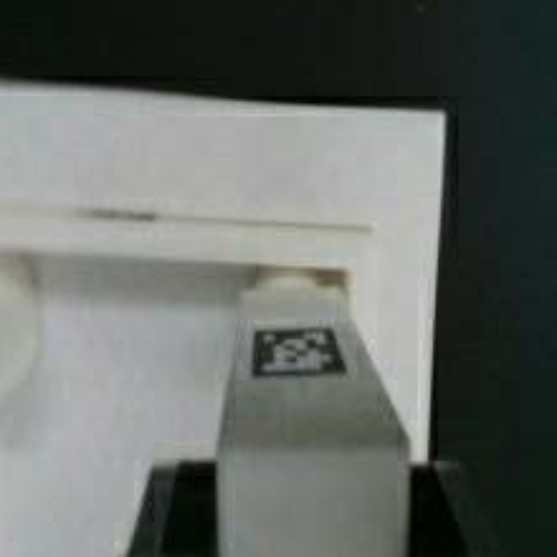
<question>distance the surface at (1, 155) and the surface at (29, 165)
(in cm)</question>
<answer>0.9</answer>
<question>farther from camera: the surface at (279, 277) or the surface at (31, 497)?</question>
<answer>surface at (31, 497)</answer>
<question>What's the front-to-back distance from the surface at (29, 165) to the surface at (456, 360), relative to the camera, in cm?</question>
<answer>3.1</answer>
